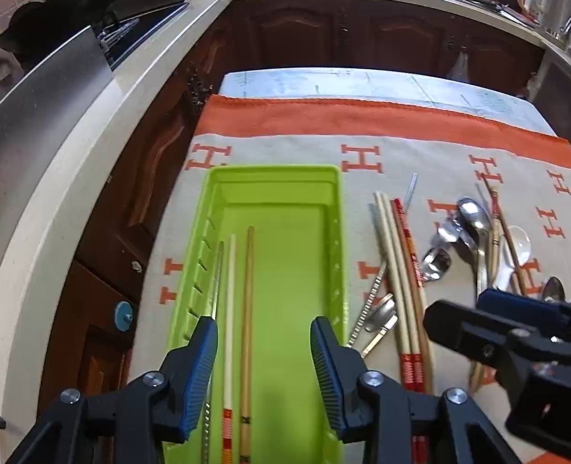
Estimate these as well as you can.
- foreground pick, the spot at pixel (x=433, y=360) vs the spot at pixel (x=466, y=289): The spot at pixel (x=433, y=360)
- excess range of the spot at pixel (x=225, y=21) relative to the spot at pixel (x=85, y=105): 15 in
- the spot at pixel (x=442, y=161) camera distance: 12 in
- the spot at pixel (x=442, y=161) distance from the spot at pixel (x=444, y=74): 30 in
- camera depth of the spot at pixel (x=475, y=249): 9 in
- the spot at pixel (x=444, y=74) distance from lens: 31 in
